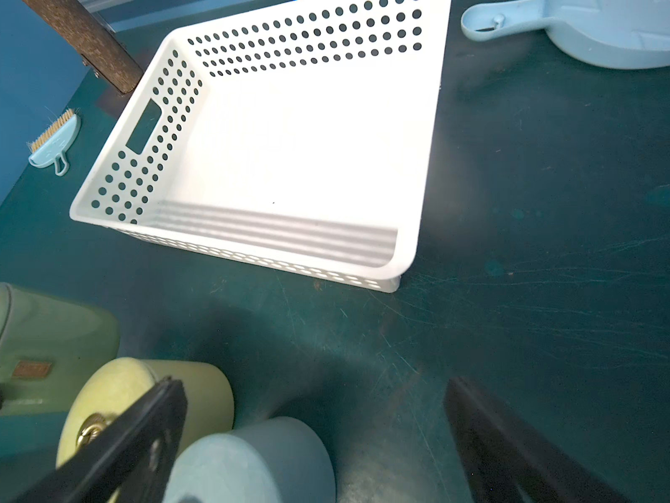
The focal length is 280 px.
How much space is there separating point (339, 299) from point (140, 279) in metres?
0.246

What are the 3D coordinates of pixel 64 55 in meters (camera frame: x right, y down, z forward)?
(-0.588, -0.396, 0.539)

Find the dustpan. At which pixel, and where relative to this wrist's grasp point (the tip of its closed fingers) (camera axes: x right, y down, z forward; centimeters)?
[620,40], offset (24.0, -21.1, 15.4)

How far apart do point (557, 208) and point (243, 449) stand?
0.268 metres

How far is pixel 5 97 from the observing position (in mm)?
470

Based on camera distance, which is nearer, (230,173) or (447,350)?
(447,350)

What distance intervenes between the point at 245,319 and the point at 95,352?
119mm

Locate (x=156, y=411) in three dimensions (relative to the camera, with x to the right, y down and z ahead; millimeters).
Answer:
(-47, 39, 72)

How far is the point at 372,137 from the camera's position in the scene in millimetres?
299

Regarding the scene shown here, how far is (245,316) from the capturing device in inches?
10.60

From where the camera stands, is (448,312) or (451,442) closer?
(451,442)

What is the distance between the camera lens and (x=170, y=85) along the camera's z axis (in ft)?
1.083

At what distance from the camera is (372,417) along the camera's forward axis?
21.7cm

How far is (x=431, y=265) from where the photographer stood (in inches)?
9.55

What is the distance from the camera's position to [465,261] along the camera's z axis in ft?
0.779

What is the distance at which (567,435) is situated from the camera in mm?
191

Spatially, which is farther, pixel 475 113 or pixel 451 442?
pixel 475 113

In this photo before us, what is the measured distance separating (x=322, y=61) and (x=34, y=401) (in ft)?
1.309
